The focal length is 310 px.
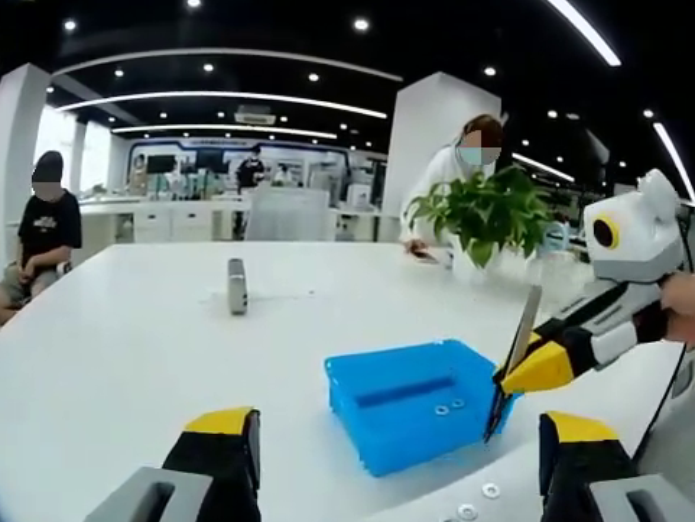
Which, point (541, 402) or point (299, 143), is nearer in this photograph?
point (541, 402)

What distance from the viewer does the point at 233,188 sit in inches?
190.62

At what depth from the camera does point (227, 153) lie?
4733mm

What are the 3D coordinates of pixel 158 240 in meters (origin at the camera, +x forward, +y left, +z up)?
(2.259, 1.649, 0.176)

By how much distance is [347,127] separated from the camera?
15.702ft

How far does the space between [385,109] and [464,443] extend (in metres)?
5.10

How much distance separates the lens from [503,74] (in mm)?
2621

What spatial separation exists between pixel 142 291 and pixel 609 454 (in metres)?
0.71

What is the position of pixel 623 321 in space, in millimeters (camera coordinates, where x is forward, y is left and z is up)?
(129, -169, -38)

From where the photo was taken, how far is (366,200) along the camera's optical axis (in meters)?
3.59

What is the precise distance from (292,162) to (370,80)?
187.0 centimetres

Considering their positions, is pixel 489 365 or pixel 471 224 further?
pixel 471 224

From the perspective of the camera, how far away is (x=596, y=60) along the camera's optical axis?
166.3cm

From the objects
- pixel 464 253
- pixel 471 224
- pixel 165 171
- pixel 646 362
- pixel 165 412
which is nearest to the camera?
pixel 165 412

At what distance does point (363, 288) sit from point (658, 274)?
59.3cm

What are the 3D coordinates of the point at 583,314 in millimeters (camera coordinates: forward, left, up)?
(178, -176, -41)

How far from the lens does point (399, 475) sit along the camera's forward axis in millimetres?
205

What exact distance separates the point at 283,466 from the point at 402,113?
12.619 ft

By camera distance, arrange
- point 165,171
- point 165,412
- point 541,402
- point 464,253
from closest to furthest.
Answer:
point 165,412 < point 541,402 < point 464,253 < point 165,171

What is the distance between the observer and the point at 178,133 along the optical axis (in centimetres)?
450.2

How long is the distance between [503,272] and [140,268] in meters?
1.12

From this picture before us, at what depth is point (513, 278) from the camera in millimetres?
875

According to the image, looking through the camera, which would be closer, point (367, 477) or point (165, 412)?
point (367, 477)
